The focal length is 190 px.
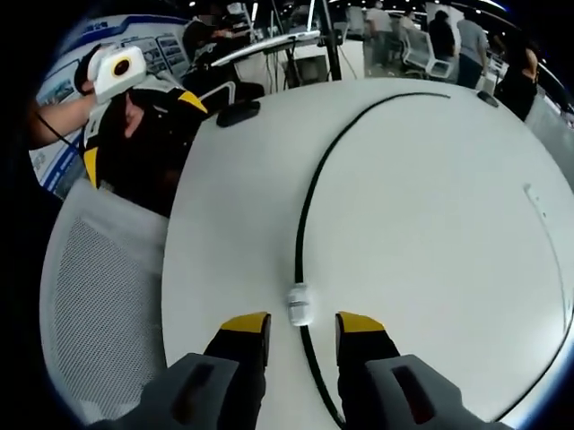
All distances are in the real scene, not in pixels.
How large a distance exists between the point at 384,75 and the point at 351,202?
3.564 metres

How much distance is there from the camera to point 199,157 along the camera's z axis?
0.978 ft

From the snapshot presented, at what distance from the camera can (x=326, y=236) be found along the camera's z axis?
171 mm

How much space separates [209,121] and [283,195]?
0.350 m

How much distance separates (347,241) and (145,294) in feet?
0.883

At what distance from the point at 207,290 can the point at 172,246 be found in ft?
0.285

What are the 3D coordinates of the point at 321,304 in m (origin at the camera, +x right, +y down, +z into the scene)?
(0.021, 0.065, 0.141)

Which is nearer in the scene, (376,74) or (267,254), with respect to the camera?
(267,254)

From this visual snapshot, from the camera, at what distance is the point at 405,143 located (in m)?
0.218

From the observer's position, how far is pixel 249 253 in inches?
6.97

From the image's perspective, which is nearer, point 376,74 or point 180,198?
point 180,198

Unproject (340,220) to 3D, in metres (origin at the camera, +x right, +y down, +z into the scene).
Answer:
(0.043, -0.002, 0.177)

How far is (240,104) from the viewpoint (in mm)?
327

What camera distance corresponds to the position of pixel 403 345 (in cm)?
10.7

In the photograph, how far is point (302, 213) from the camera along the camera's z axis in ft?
0.605

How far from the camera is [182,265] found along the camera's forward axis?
0.185 meters

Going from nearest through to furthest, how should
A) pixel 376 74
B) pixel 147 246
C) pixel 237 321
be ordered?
pixel 237 321 → pixel 147 246 → pixel 376 74

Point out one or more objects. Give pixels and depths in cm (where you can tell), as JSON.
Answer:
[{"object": "thin black cable", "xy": [309, 188]}, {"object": "small white plastic cable gland", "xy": [300, 305]}, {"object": "white table", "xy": [430, 225], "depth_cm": 15.3}]
